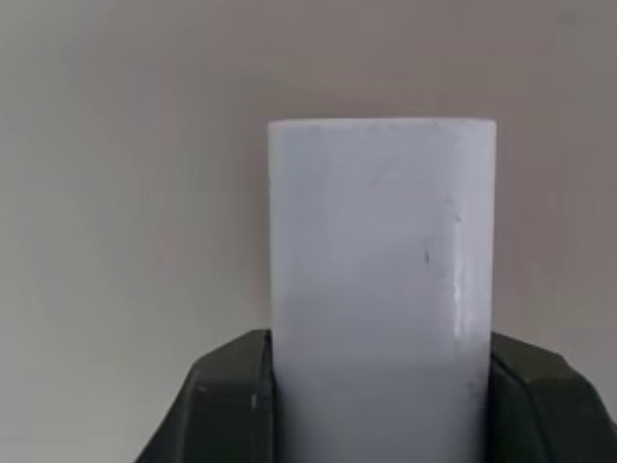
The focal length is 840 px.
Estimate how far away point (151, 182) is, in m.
0.102
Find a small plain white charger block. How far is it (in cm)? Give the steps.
Location: (381, 199)
Endpoints: (273, 344), (489, 344)
Span in the image = 489 - 273 = 216 px
True span ~ 2.2 cm
Depth = focal length * true span / span in the image = 840 * 2.2 / 216 = 8.6 cm
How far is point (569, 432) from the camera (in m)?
0.072
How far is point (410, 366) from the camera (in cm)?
8.1
